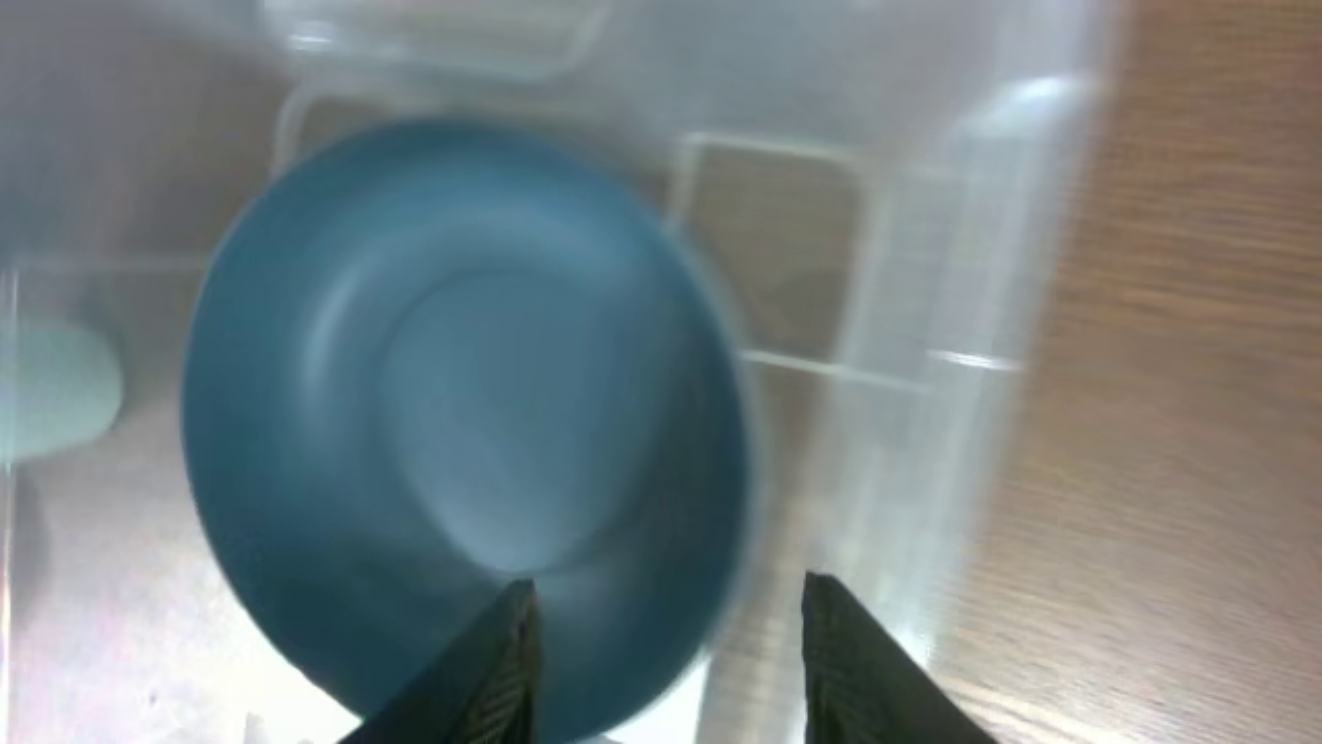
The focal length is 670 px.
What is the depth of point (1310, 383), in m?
0.21
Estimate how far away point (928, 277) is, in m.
0.23
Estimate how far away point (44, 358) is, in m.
0.30
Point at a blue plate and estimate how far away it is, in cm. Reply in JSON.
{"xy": [465, 416], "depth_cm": 26.6}
